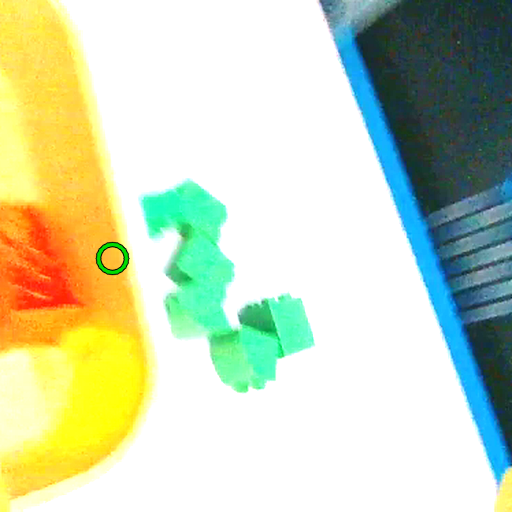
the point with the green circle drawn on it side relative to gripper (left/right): Left
